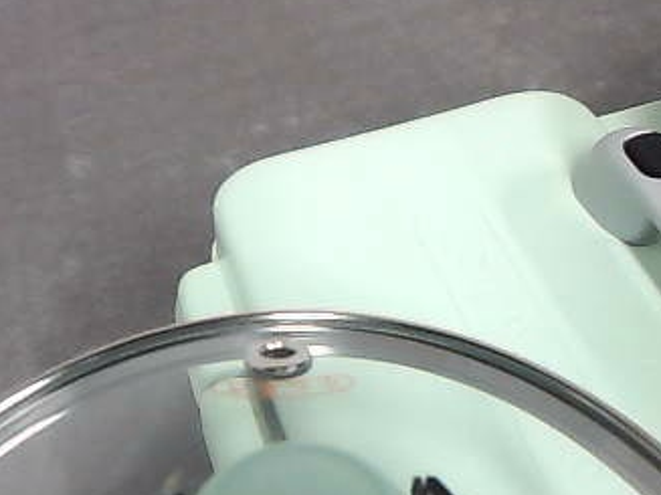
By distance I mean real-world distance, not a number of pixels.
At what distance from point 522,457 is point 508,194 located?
18.8cm

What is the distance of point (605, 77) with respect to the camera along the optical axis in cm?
53.4

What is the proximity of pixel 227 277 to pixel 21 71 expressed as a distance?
28.0 cm

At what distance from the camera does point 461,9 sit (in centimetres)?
57.9

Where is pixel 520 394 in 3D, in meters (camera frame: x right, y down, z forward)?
(0.037, 0.029, 0.181)

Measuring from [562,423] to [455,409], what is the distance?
0.02 m

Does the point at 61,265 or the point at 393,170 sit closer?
the point at 393,170

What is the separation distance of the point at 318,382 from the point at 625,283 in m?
0.18

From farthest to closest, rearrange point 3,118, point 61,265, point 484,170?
point 3,118, point 61,265, point 484,170

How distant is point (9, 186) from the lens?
0.49m

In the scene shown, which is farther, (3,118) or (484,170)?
(3,118)

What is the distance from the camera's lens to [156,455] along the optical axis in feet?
0.54

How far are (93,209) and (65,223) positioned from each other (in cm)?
1.6

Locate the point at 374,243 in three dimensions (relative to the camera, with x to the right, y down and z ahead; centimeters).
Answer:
(1.6, -0.1, 34.2)

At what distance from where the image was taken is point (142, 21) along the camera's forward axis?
58.0 centimetres

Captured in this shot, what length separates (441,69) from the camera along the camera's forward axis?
21.36 inches

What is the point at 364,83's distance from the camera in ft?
1.76

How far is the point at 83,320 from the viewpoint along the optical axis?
1.414ft

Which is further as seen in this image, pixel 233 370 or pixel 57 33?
pixel 57 33

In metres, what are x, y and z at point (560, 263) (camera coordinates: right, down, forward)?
(0.082, 0.006, 0.332)

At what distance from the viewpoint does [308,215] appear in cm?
35.2

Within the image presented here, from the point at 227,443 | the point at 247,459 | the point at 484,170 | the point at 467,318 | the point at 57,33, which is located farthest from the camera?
the point at 57,33

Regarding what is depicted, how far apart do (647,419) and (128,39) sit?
0.40 meters
